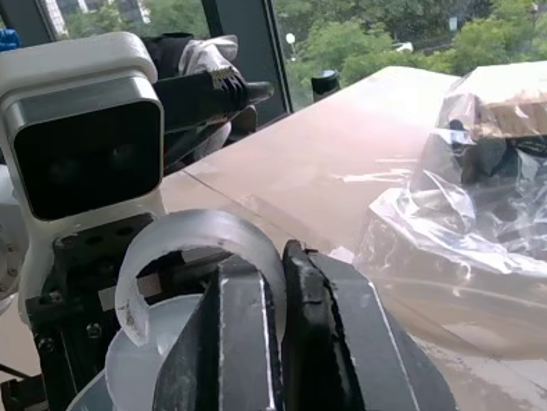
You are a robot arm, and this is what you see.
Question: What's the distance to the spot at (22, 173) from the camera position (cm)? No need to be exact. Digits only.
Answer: 14

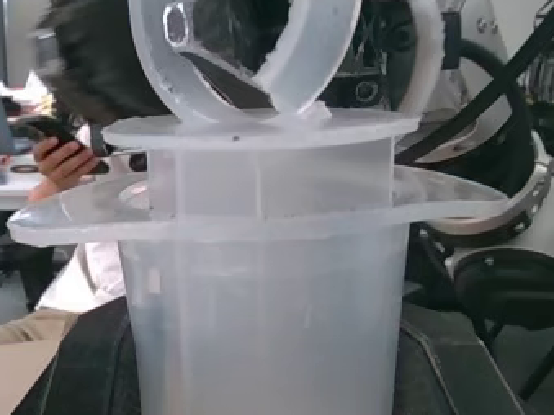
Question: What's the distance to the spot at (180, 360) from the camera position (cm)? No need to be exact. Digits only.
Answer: 8

